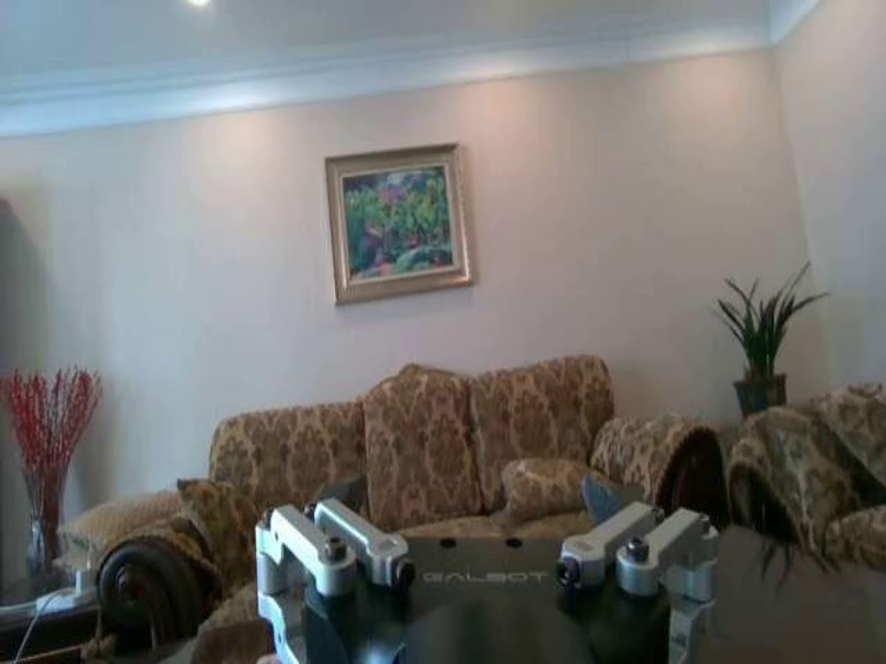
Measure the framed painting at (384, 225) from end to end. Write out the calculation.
True size: about 76.9 cm
Opposite edges: (331, 231), (464, 216)
Size in pixels = sqrt((464 - 331)^2 + (231 - 216)^2) = 134 px
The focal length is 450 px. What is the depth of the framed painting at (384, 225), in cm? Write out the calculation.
Distance = focal length * true size / size in pixels = 450 * 76.9 / 134 = 258.2 cm
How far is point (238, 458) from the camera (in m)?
2.130
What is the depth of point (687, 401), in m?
2.576
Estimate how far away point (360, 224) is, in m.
2.588
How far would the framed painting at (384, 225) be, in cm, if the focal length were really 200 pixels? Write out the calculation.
Distance = focal length * true size / size in pixels = 200 * 76.9 / 134 = 114.8 cm
